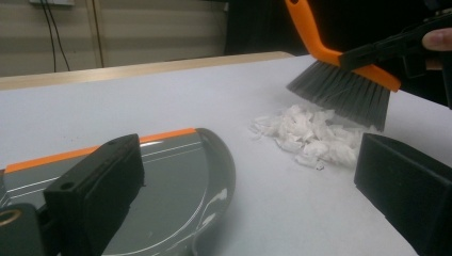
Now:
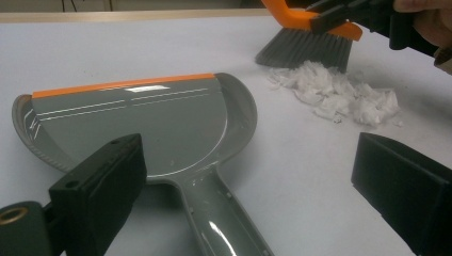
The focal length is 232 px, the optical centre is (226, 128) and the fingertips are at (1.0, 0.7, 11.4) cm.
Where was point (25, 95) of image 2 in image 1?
out of view
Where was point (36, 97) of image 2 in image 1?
[10, 171]
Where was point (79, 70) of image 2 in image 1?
[59, 136]
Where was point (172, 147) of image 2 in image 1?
[150, 216]
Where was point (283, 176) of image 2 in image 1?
[266, 237]
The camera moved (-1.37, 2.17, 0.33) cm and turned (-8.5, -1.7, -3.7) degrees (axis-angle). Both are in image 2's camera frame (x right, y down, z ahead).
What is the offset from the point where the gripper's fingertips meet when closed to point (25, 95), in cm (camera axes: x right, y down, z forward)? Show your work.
Match in image 1: out of view, so can't triangulate
Depth by eye ~ 19.0 cm
Right of the camera ~ -16.7 cm
Down from the camera ~ -2.7 cm
Offset = (right, down, depth) - fingertips = (-16.7, -2.7, 19.0) - (1.0, 0.7, 11.4) = (-17.7, -3.4, 7.6) cm
Between the fingers? no
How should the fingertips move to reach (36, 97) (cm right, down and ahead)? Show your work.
Match in image 1: (10, 171)
Lens distortion: small
With the camera's turn undone = (10, 171) rotated by (8.5, 1.7, 3.7) degrees = (24, 122)
Parallax in y = 122 - 97 = 25 px
Pixels from centre = 122 - 128 = -6 px
Depth = (focal length * move down - pixels from centre * move ahead) / parallax = (232 * 2.17 - (-6) * 0.33) / 25 = (503.44 - (-1.98)) / 25 = 505.42 / 25 = 20.2 cm
Right of the camera ~ -16.7 cm
Down from the camera ~ -2.7 cm
Offset = (right, down, depth) - fingertips = (-16.7, -2.7, 20.2) - (1.0, 0.7, 11.4) = (-17.7, -3.4, 8.8) cm
Between the fingers? no
